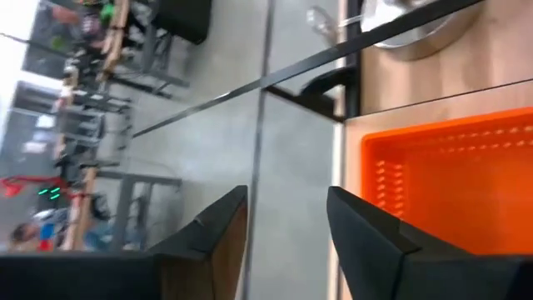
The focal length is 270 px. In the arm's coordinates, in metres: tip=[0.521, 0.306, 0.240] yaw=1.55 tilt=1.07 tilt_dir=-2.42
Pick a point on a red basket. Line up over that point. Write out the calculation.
Red basket: pixel (450, 183)
Going straight down, the gripper lands at: (463, 224)
Error right in the image ≈ -0.001 m
Error up in the image ≈ 0.034 m
Image right, in the arm's axes = (cos(yaw), sin(yaw)) = (cos(1.55), sin(1.55)) = (0.021, 1.000)
Image up, in the arm's axes = (-sin(yaw), cos(yaw)) = (-1.000, 0.021)
Move = error right * image right + error up * image up = -0.001 * (0.021, 1.000) + 0.034 * (-1.000, 0.021) = (-0.034, 0.000) m
New position = tip + move = (0.521, 0.306) + (-0.034, 0.000) = (0.487, 0.306) m
Length of the move = sqrt((-0.034)^2 + 0.000^2) = 0.034 m
Lined up before moving (within 0.02 m)? 0.034 >= 0.02, so no
